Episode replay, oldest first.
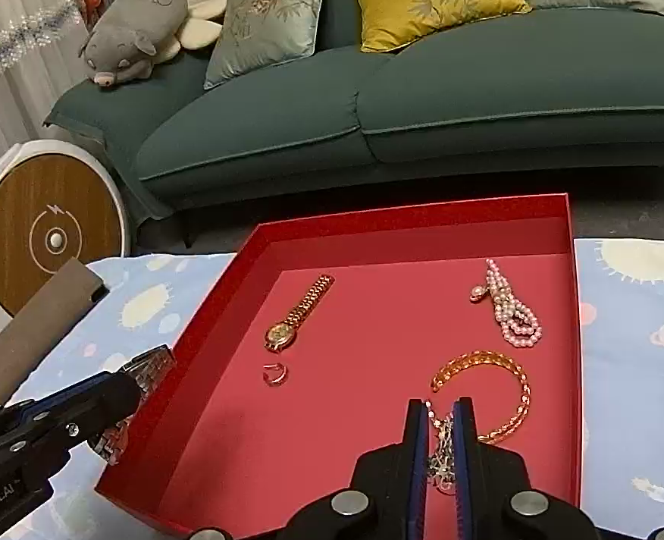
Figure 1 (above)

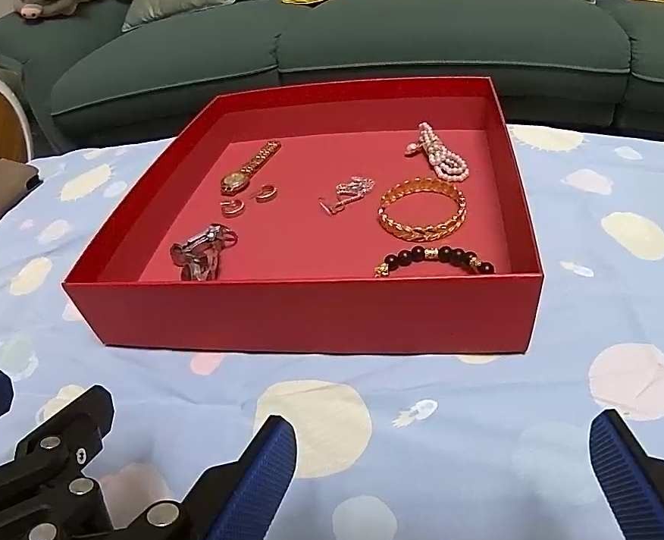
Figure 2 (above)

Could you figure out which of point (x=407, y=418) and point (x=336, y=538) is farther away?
Point (x=407, y=418)
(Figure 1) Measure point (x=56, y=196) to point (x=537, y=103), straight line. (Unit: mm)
Approximately 1137 mm
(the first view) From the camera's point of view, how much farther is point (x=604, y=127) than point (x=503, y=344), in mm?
Approximately 396 mm
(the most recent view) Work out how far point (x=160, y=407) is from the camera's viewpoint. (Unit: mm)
Approximately 217 mm
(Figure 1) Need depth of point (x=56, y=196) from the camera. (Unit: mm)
Approximately 1066 mm
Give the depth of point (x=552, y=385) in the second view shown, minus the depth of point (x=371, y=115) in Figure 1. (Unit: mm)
-669 mm
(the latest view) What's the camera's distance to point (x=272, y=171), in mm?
Approximately 366 mm
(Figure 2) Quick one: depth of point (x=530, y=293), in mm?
Approximately 174 mm
